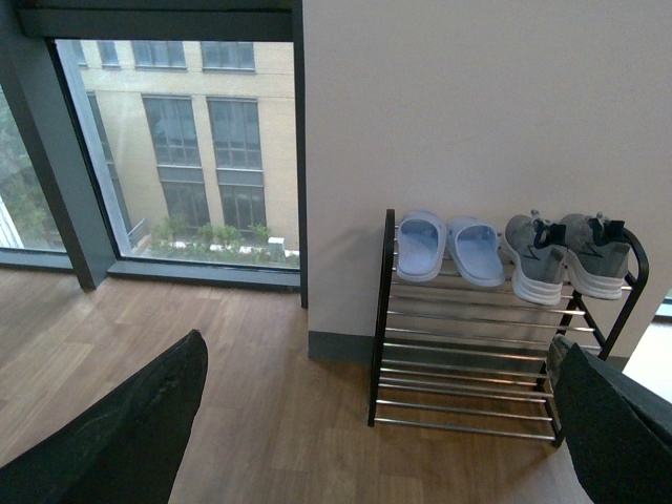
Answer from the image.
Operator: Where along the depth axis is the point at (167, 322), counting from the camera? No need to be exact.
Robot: 1.42 metres.
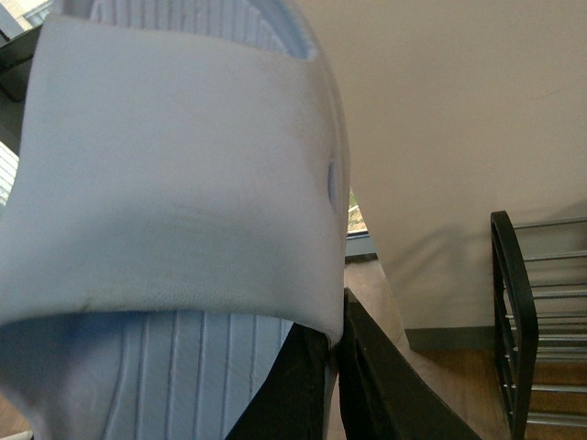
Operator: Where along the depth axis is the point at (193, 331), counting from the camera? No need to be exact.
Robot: 0.11 metres.
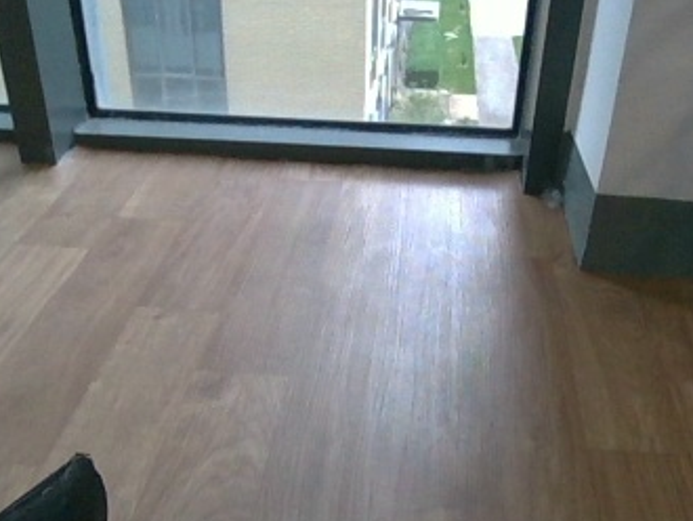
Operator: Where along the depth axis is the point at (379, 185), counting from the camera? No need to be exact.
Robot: 1.42 metres.
